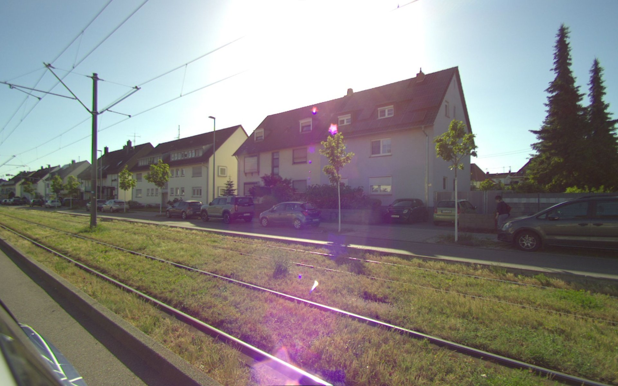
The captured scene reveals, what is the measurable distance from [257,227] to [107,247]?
33.1ft

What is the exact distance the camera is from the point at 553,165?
73.7 feet

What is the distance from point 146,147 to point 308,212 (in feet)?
190

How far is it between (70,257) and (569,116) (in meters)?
28.5

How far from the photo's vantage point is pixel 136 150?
2559 inches

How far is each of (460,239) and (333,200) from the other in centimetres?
1086

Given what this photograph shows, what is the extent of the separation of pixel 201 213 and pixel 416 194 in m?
15.4

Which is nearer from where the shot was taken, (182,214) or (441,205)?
(441,205)

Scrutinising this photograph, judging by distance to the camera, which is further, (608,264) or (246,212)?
(246,212)

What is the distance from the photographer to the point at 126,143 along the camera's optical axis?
6680cm

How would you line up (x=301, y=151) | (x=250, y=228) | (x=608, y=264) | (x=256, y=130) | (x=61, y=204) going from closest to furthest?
(x=608, y=264) < (x=250, y=228) < (x=301, y=151) < (x=256, y=130) < (x=61, y=204)

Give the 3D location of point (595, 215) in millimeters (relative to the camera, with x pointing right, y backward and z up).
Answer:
(8190, -9036, -652)

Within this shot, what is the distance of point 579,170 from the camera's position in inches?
836

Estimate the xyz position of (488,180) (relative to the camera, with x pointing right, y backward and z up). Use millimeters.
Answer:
(45543, -79386, 2718)

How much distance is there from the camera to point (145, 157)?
175ft

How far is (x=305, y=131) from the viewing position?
30.9 metres

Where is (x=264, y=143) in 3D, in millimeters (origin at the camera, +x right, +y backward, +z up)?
(-4287, -34188, 4978)

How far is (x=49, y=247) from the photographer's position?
9955mm

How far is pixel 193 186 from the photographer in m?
43.0

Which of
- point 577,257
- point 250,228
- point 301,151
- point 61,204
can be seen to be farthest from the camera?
point 61,204

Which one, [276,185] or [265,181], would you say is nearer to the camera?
[276,185]

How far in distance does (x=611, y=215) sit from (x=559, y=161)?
16.5 meters

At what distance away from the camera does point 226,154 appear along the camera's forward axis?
141 feet
